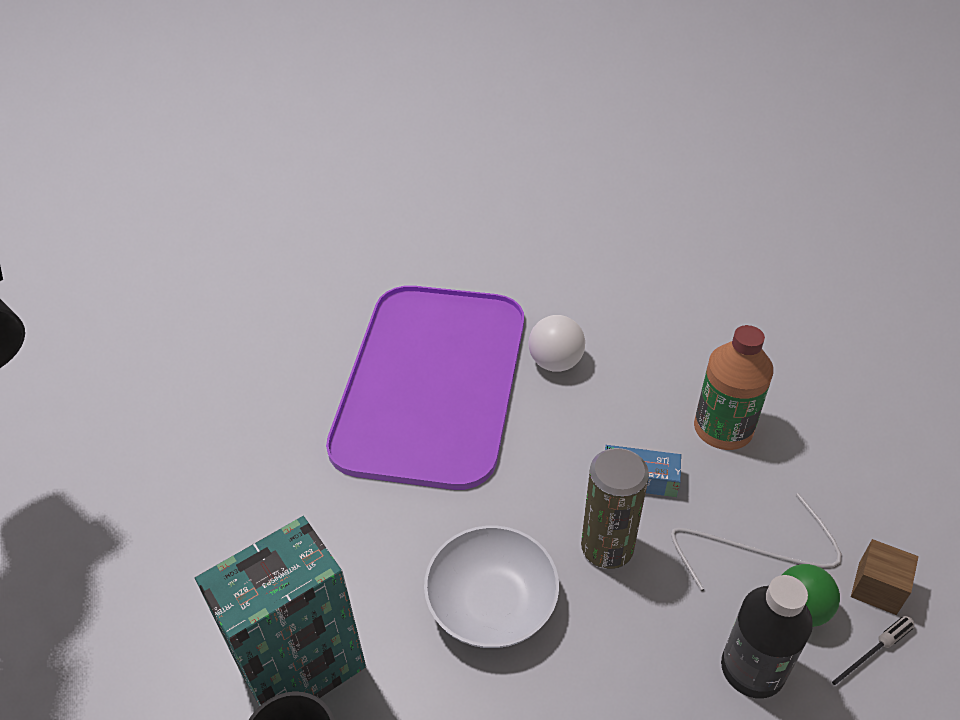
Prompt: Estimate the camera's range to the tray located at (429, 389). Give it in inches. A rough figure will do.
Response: 42 in

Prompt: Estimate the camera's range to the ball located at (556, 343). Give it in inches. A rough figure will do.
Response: 41 in

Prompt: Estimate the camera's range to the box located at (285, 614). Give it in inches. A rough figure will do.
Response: 27 in

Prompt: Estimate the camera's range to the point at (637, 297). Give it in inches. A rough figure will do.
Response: 46 in

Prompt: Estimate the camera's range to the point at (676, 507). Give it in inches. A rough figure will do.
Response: 37 in

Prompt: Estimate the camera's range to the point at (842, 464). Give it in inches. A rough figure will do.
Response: 39 in

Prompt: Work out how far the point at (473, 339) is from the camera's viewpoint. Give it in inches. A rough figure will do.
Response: 44 in

